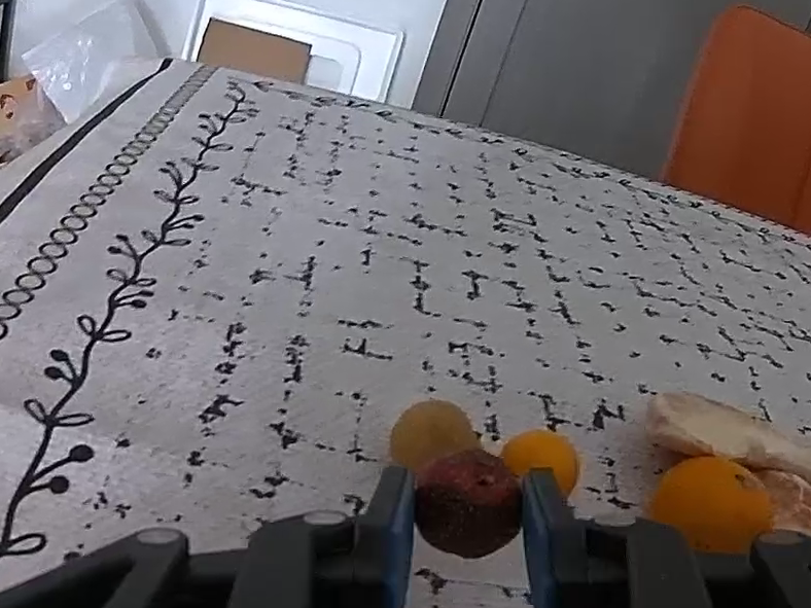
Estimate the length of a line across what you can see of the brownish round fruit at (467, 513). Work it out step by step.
True size ≈ 2.1 cm
Edges: (467, 450), (467, 558)
Size in pixels = 558 − 450 = 108 px
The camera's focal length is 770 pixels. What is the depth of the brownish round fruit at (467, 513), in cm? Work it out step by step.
Distance from the camera = focal length × true size / size in pixels = 770 × 2.1 / 108 = 15.0 cm
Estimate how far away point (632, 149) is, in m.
1.80
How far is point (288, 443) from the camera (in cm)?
21.2
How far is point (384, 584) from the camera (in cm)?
9.4
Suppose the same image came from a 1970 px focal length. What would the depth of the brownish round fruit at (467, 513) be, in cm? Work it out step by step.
Distance from the camera = focal length × true size / size in pixels = 1970 × 2.1 / 108 = 38.3 cm
